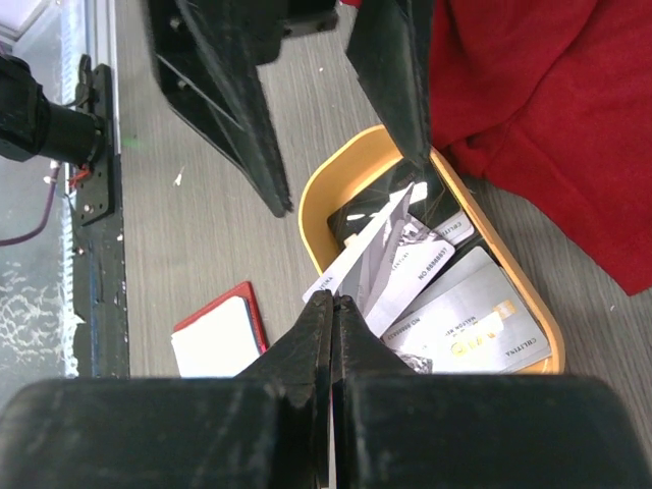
Input: dist the spot at pixel (x=348, y=48) to the spot at pixel (x=282, y=317) in m? Format: JSON
Output: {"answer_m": 0.210}
Input: Guess how far the spot at pixel (x=201, y=164) is from the lens. Measure in m. Format: JSON
Output: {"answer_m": 0.437}
Input: Nearer to camera: the spot at pixel (x=601, y=131), or the spot at pixel (x=282, y=317)? Format: JSON
Output: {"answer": "spot at pixel (x=601, y=131)"}
Input: How far does the camera sit from the spot at pixel (x=367, y=217) in m? Format: JSON
Output: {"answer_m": 0.301}
Input: I want to know how far the spot at pixel (x=367, y=217) is from the spot at pixel (x=435, y=70). Measure in m. Format: JSON
Output: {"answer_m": 0.104}
Input: Work out how far the spot at pixel (x=209, y=432) is from the camera's viewpoint. Measure in m. Format: JSON
Output: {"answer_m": 0.032}
Input: how far between the spot at pixel (x=601, y=131) and the spot at pixel (x=201, y=164)
Measure in m. Format: JSON
Output: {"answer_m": 0.340}
Input: the depth at the spot at pixel (x=348, y=48) in m? Format: JSON
Output: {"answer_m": 0.221}
